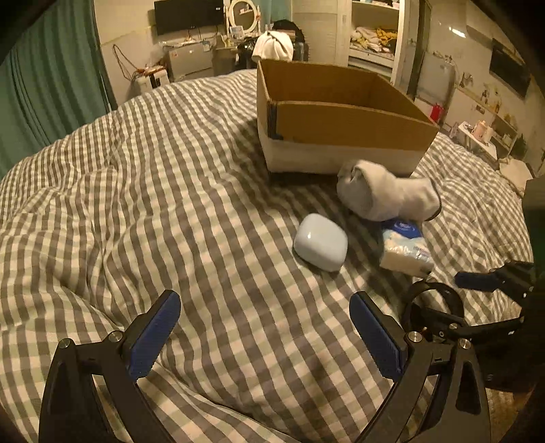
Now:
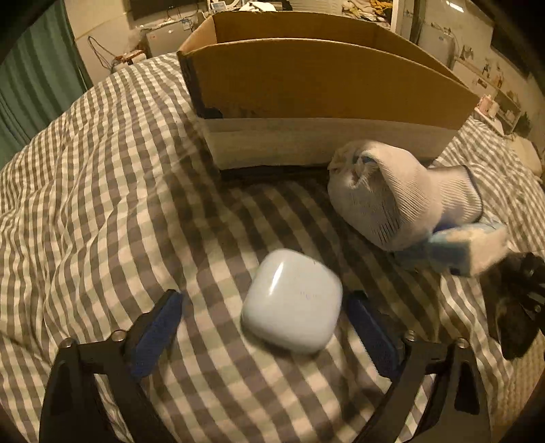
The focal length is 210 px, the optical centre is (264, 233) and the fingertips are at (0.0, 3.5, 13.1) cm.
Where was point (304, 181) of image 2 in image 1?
[320, 184]
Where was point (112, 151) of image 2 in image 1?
[182, 151]
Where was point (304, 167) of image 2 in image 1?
[321, 174]
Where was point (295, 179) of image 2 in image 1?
[316, 183]
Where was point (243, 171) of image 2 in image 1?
[285, 174]
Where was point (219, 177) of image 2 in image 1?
[268, 178]
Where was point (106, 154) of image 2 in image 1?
[175, 152]
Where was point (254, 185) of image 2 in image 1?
[290, 185]
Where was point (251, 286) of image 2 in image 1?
[298, 230]
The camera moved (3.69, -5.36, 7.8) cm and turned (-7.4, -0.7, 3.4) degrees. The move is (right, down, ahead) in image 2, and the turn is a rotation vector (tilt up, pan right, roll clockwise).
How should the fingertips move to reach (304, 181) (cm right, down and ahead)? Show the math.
Match in image 1: (320, 184)
Lens distortion: too large to triangulate
Estimated depth ≈ 15.0 cm
Right of the camera = (x − centre x) × depth ÷ focal length = (304 − 264) × 15.0 ÷ 210 = 2.9 cm
Down from the camera = (y − centre y) × depth ÷ focal length = (181 − 233) × 15.0 ÷ 210 = -3.7 cm
Offset = (right, down, depth) − fingertips = (2.9, -3.7, 15.0) − (0.0, 3.5, 13.1) = (2.9, -7.2, 1.9) cm
Between the fingers? no
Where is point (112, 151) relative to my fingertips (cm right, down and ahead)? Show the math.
Match in image 1: (182, 151)
Lens distortion: too large to triangulate
Estimated depth ≈ 16.2 cm
Right of the camera ≈ -15.6 cm
Down from the camera ≈ -8.4 cm
Offset = (right, down, depth) − fingertips = (-15.6, -8.4, 16.2) − (0.0, 3.5, 13.1) = (-15.6, -11.9, 3.1) cm
Between the fingers? no
